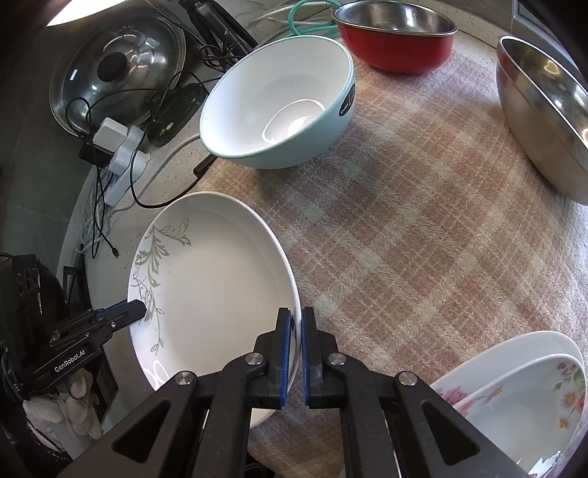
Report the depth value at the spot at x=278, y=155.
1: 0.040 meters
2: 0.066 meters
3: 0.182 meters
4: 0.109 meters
4
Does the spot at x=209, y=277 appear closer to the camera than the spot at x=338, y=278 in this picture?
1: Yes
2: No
2
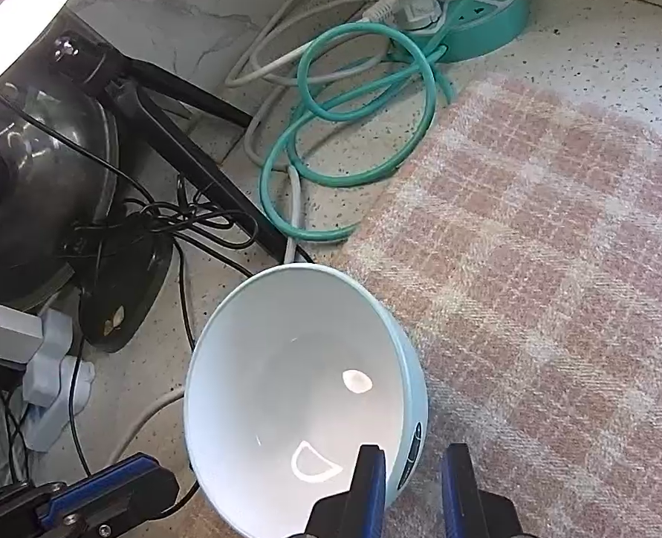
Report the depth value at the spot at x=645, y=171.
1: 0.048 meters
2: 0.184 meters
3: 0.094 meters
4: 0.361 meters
2
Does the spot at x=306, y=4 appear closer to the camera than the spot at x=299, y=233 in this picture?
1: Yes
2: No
2
